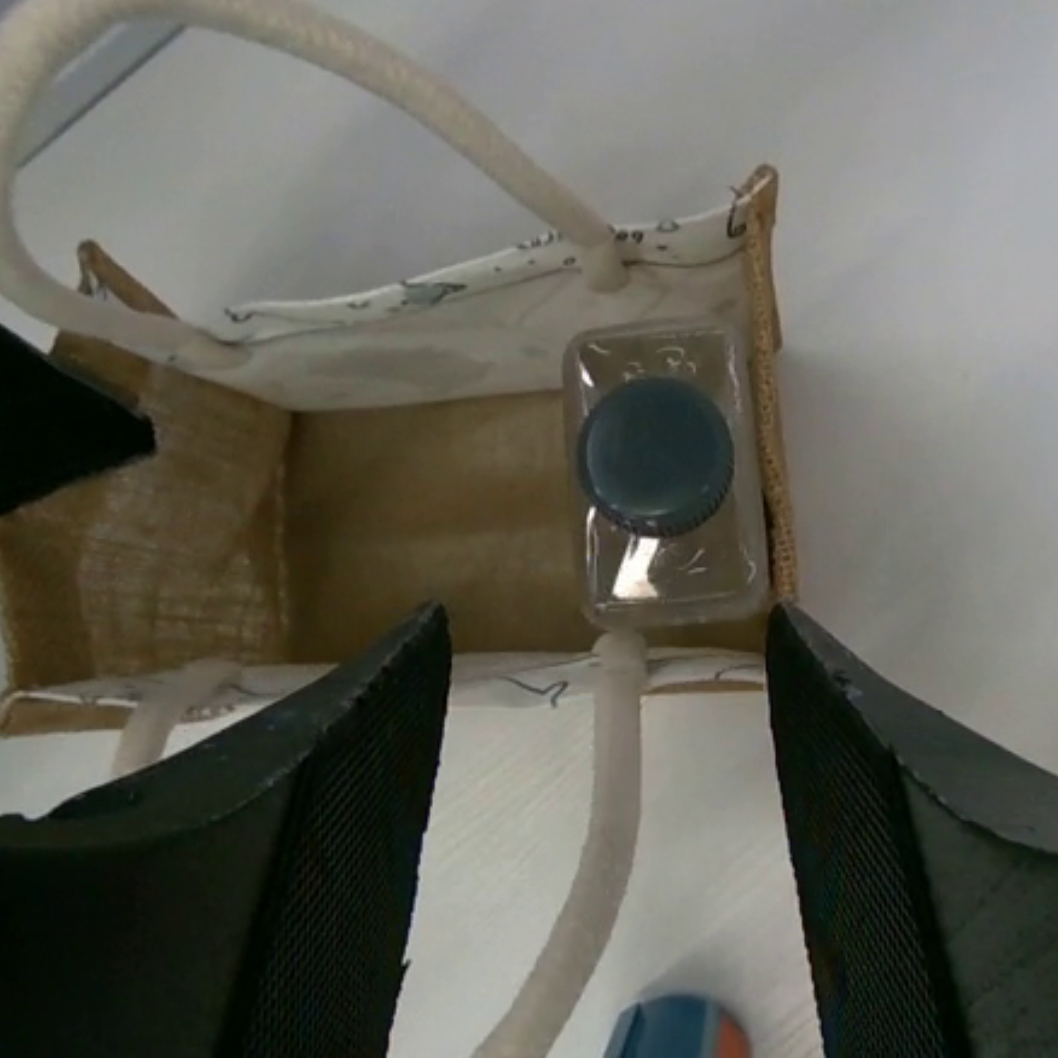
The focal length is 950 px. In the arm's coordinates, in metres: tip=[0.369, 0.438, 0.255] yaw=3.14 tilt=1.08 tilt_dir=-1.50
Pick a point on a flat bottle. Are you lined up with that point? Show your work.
Flat bottle: at (658, 479)
Going straight down, the gripper lands at: (647, 636)
Error right in the picture ≈ 0.004 m
Error up in the picture ≈ 0.033 m
Picture right, in the arm's axes = (cos(yaw), sin(yaw)) = (cos(3.14), sin(3.14)) = (-1.000, 0.002)
Picture up, in the arm's axes = (-sin(yaw), cos(yaw)) = (-0.002, -1.000)
Move = error right × picture right + error up × picture up = 0.004 × (-1.000, 0.002) + 0.033 × (-0.002, -1.000) = (-0.004, -0.033) m
Goal = tip + move = (0.369, 0.438) + (-0.004, -0.033) = (0.365, 0.405) m
Distance to move = √((-0.004)² + (-0.033)²) = 0.033 m
Lined up (within 0.02 m)? 0.033 ≥ 0.02, so no
